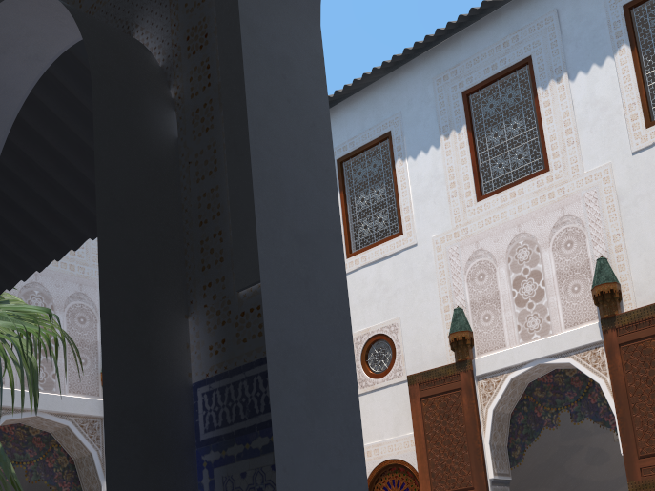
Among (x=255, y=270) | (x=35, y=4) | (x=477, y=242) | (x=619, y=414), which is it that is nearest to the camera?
(x=255, y=270)

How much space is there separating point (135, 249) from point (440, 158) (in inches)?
237

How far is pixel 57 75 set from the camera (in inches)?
96.9

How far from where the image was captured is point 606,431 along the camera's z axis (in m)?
7.82

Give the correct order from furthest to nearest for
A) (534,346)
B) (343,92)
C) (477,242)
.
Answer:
(343,92) > (477,242) > (534,346)

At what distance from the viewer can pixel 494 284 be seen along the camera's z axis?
6.40m

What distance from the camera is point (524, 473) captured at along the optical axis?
8288mm

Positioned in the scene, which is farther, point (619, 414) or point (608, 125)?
point (608, 125)

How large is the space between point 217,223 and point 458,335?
5283mm

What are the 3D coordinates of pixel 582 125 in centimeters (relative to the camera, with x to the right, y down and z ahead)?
(185, -86, 625)

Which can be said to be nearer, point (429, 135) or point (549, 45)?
point (549, 45)

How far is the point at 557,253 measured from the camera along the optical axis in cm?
610

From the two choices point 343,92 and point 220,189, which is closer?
point 220,189

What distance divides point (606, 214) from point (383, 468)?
265 cm

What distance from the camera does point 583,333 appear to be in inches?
227

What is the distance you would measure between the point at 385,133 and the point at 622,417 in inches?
133

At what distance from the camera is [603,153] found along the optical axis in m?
6.07

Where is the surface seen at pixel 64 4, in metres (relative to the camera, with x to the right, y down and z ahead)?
(-0.40, -0.36, 1.40)

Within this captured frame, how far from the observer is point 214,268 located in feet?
4.06

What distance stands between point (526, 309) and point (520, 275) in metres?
0.28

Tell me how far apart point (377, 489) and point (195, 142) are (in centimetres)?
580

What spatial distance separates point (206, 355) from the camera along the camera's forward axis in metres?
1.21

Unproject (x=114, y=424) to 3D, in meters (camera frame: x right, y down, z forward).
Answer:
(-0.28, 0.23, 1.10)
